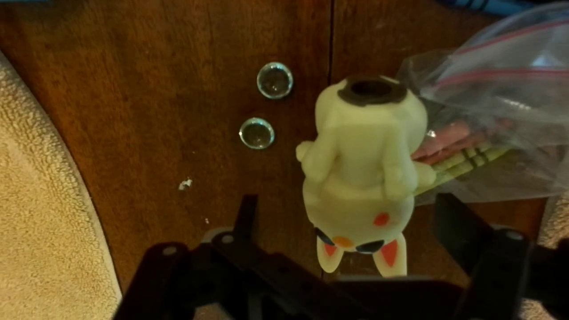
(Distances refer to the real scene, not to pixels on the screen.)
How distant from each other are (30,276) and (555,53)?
0.338 m

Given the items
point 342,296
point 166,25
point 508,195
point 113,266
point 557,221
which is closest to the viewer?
point 342,296

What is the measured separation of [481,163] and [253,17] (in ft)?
0.489

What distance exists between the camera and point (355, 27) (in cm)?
16.2

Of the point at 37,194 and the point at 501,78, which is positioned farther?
the point at 37,194

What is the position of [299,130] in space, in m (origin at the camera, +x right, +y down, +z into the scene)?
(0.007, -0.019, 0.191)

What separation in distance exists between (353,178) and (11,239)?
0.242 m

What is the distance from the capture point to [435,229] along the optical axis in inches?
6.25

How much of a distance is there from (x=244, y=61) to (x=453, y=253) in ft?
0.445

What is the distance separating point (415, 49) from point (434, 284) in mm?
121

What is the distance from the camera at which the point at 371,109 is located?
0.405ft

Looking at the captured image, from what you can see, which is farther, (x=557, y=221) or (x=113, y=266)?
(x=113, y=266)

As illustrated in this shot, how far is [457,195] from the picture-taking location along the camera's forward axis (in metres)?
0.195

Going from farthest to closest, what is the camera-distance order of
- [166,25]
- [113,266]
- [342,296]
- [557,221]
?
[113,266], [557,221], [166,25], [342,296]

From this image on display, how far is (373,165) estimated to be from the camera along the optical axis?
133mm

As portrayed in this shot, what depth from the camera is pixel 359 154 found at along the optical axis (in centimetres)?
13.1

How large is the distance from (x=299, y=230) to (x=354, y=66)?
0.383 ft

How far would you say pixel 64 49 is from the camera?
169 millimetres

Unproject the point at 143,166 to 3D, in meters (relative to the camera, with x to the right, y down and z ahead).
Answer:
(-0.090, 0.002, 0.205)

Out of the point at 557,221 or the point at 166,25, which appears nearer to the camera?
the point at 166,25

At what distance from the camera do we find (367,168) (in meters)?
0.134

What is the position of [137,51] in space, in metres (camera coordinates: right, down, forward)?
(-0.078, -0.058, 0.170)

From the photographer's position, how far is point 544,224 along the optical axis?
21.6cm
